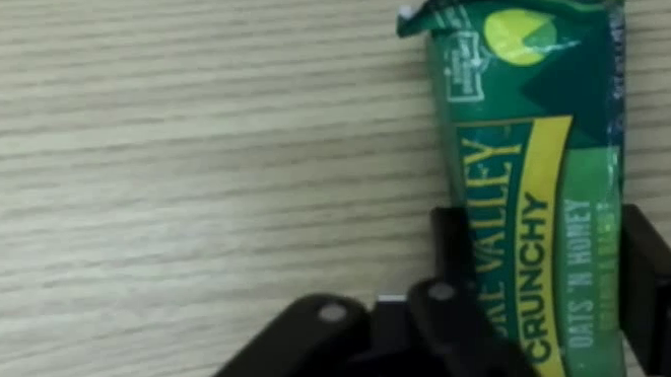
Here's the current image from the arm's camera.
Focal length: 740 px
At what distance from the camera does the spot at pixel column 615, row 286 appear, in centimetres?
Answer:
Approximately 15.5 cm
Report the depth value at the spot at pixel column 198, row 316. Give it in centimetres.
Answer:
Approximately 18.1 cm
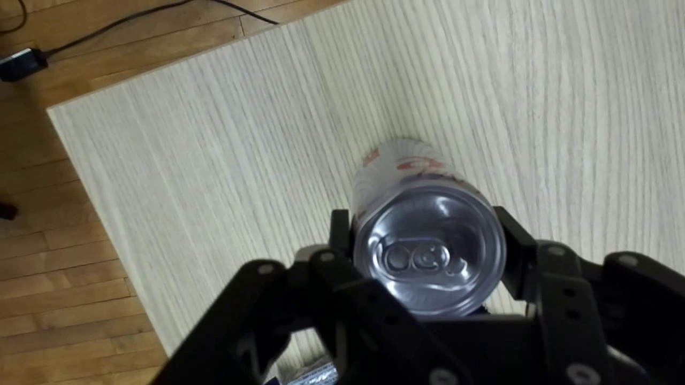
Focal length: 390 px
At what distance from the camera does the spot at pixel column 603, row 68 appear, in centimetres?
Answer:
Approximately 21.6 cm
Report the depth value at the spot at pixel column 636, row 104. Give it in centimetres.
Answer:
Approximately 22.0 cm
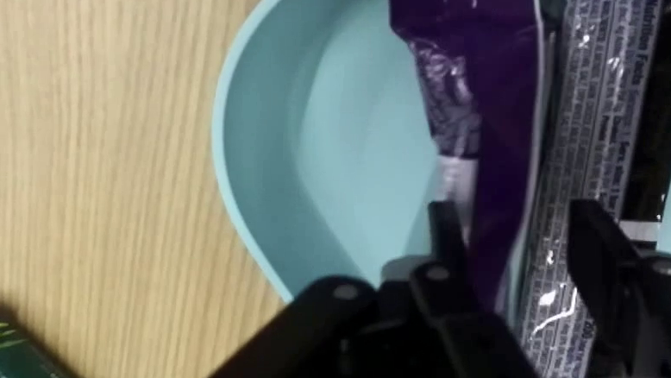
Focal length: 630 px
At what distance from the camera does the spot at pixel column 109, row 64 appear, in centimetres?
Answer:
Approximately 23.0 cm
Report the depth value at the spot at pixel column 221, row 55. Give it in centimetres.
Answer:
Approximately 22.0 cm
